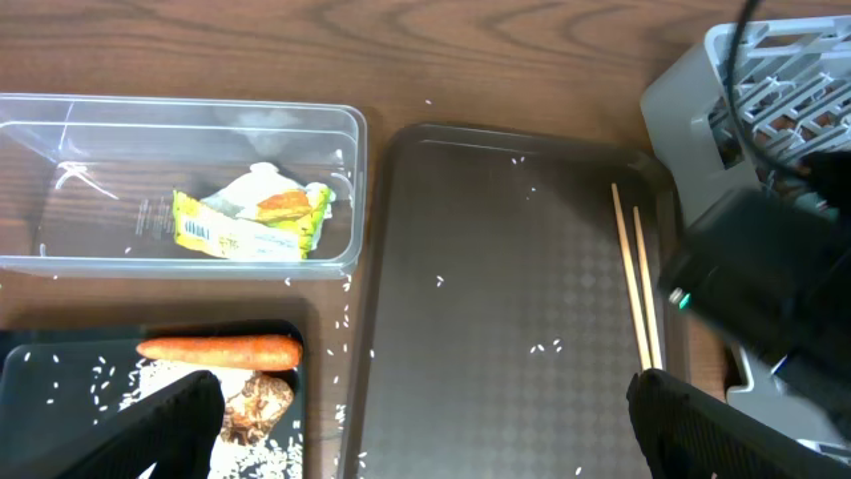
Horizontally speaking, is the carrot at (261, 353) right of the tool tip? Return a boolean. False
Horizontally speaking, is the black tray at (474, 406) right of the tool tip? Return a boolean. True
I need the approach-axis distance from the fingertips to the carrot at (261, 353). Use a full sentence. Ignoring sideways offset, the carrot at (261, 353) is ahead of the fingertips along the gripper's pointing direction by 20.4 centimetres.
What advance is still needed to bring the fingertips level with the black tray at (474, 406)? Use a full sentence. The gripper's remaining advance to be level with the black tray at (474, 406) is 20.4 centimetres.
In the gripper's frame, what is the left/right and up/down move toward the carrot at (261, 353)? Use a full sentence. To center the carrot at (261, 353) on the tool axis, the gripper moves 13.7 centimetres left and 16.6 centimetres down.
